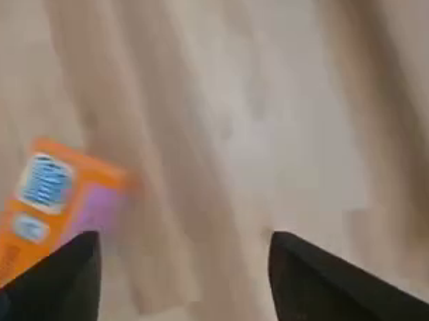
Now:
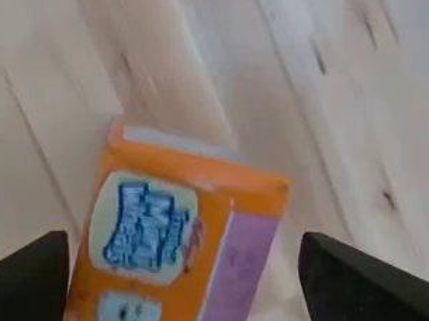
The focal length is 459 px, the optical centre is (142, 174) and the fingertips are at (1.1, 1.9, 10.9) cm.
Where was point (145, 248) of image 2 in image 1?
[45, 193]
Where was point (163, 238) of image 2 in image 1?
[55, 190]
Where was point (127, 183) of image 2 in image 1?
[41, 159]
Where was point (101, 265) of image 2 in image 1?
[20, 198]
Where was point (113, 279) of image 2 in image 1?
[25, 207]
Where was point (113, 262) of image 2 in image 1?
[27, 197]
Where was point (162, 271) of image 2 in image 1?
[52, 207]
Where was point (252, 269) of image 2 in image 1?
[106, 219]
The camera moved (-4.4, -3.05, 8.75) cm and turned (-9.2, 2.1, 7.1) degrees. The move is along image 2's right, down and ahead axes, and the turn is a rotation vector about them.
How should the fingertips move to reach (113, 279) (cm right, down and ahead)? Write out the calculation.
In image 1: (25, 207)
Lens distortion: small
With the camera's turn undone = (25, 207) rotated by (9.2, -2.1, -7.1) degrees = (8, 149)
Shift in y = 149 - 279 = -130 px
Pixels from centre = 149 - 174 = -25 px
Depth = (focal length * move down - pixels from centre * move ahead) / shift = (459 * (-3.05) - (-25) * 8.75) / (-130) = (-1399.95 - (-218.75)) / (-130) = -1181.2 / (-130) = 9.1 cm
Right of the camera = (x - centre x) * depth / focal length = (113 - 142) * 9.1 / 459 = -0.6 cm
Down from the camera = (y - centre y) * depth / focal length = (279 - 174) * 9.1 / 459 = 2.1 cm
From the fingertips = (right, down, depth) - fingertips = (-0.6, 2.1, 9.1) - (1.1, 1.9, 10.9) = (-1.7, 0.2, -1.8) cm
Between the fingers? yes
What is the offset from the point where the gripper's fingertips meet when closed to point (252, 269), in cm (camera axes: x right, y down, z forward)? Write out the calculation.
In image 1: (106, 219)
Lens distortion: small
With the camera's turn undone = (106, 219) rotated by (9.2, -2.1, -7.1) degrees = (90, 150)
Shift in x = 90 - 252 = -162 px
Pixels from centre = 90 - 142 = -52 px
Depth = (focal length * move right - pixels from centre * move ahead) / shift = (459 * (-4.4) - (-52) * 8.75) / (-162) = (-2019.6 - (-455)) / (-162) = -1564.6 / (-162) = 9.7 cm
Right of the camera = (x - centre x) * depth / focal length = (252 - 142) * 9.7 / 459 = 2.3 cm
Down from the camera = (y - centre y) * depth / focal length = (269 - 174) * 9.7 / 459 = 2.0 cm
From the fingertips = (right, down, depth) - fingertips = (2.3, 2.0, 9.7) - (1.1, 1.9, 10.9) = (1.2, 0.1, -1.2) cm
Between the fingers? yes
